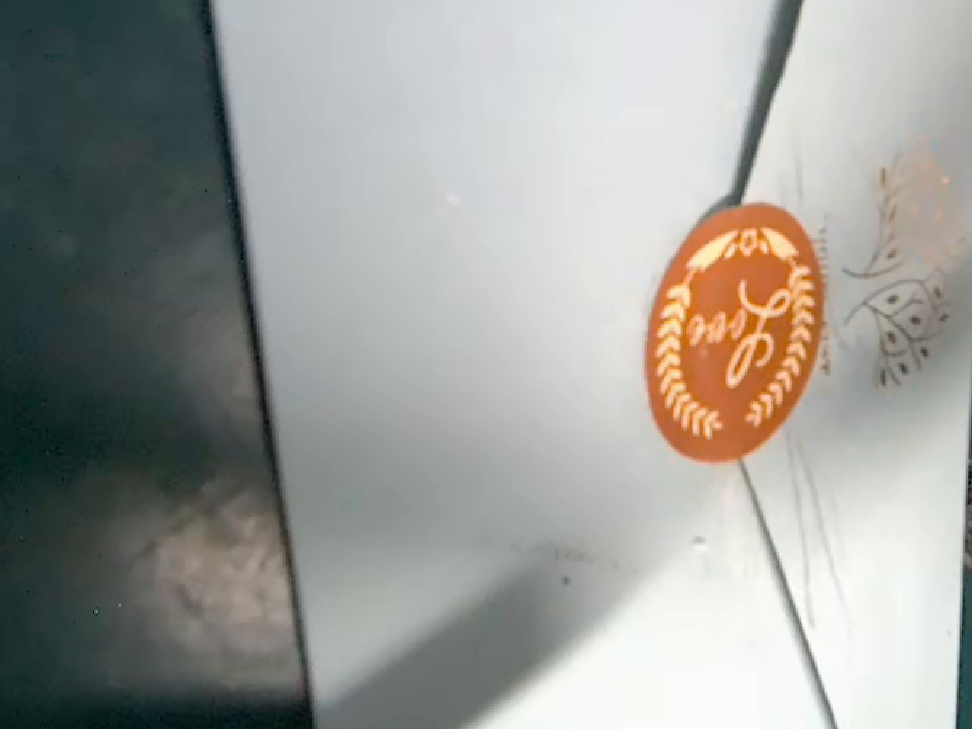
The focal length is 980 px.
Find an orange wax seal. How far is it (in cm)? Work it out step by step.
Position in the image: (740, 295)
Opposite edges: (698, 460), (770, 206)
Size in pixels = sqrt((770 - 698)**2 + (460 - 206)**2) = 264 px
True size ~ 3.0 cm
Distance = focal length * true size / size in pixels = 980 * 3.0 / 264 = 11.1 cm
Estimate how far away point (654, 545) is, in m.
0.115
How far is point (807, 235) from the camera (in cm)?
12.3
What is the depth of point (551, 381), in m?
0.100
